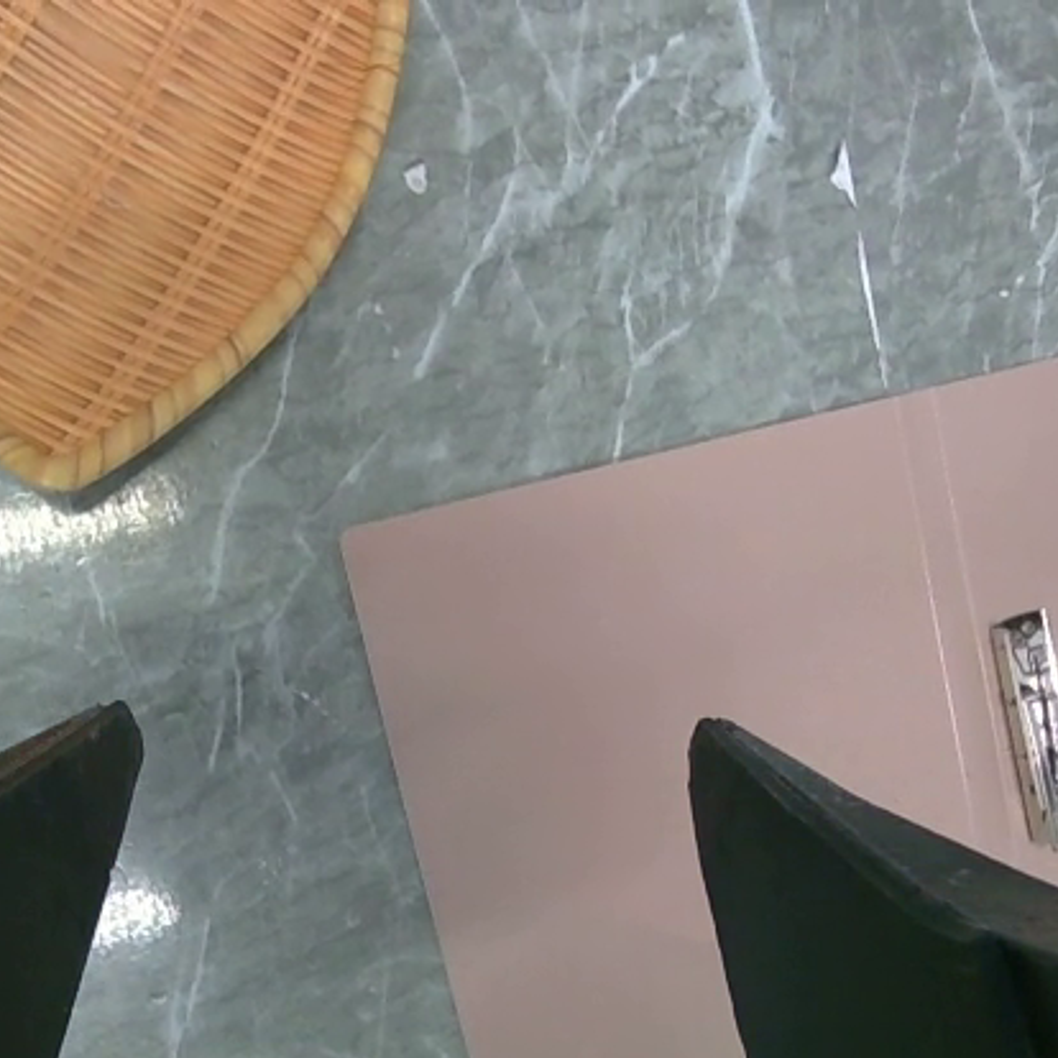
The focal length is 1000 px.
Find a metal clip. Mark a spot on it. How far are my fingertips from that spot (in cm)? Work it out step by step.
Where the fingertips would meet: at (406, 739), depth: about 14.9 cm
Metal clip: at (1026, 652), depth: about 42.8 cm
Ahead = object depth - fingertip depth = 42.8 - 14.9 = 27.9 cm
Right of the fingertips: about 25.6 cm
Down from the fingertips: about -0.3 cm
Total distance = sqrt(ahead^2 + right^2 + down^2) = sqrt(27.9^2 + 25.6^2 + (-0.3)^2) = 37.9 cm
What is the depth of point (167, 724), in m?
0.325
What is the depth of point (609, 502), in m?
0.368
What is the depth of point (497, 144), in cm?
35.2
